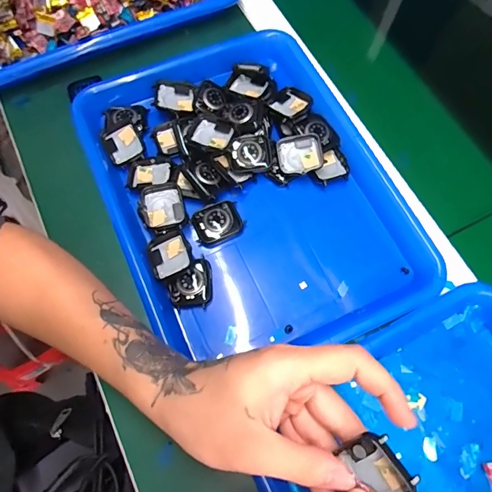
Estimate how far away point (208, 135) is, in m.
0.386
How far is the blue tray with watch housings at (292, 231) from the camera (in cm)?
38.4
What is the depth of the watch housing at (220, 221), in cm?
37.0
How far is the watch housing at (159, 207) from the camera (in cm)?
36.6
